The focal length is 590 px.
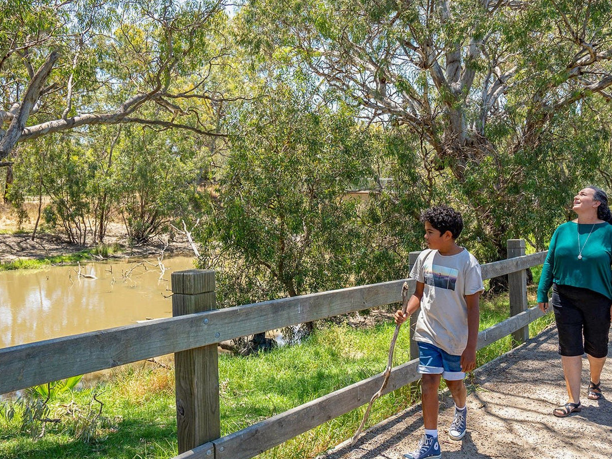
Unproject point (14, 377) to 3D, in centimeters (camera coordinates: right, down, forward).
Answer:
(-122, 62, 246)

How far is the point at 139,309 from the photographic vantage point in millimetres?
20116

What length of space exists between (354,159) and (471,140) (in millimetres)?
3761

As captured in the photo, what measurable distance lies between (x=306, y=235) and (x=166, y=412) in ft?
19.9

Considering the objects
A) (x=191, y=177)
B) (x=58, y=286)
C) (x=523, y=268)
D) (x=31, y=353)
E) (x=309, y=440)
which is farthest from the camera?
(x=191, y=177)

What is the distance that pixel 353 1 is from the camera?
15012mm

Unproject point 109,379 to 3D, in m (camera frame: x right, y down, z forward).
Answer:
(-3.77, 2.87, 11.26)

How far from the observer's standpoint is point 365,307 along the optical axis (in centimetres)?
490

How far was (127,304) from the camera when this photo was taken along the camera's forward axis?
2111 cm

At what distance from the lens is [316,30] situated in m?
15.5

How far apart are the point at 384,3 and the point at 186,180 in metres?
18.6

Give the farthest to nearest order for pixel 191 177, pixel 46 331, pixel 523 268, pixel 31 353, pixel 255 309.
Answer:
pixel 191 177 → pixel 46 331 → pixel 523 268 → pixel 255 309 → pixel 31 353

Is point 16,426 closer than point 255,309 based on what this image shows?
No

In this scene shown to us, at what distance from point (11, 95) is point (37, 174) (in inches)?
681

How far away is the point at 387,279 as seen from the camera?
553 inches

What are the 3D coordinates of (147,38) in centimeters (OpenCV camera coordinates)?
(-392, -472, 1461)

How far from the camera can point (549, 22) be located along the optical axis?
14972mm

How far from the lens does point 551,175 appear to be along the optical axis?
47.5 feet

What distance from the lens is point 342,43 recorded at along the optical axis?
15.1 m

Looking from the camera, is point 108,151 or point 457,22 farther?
point 108,151

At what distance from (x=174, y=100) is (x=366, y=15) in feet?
20.3

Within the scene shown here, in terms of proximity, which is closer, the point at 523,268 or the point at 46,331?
the point at 523,268

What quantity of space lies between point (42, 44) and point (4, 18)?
37.2 inches
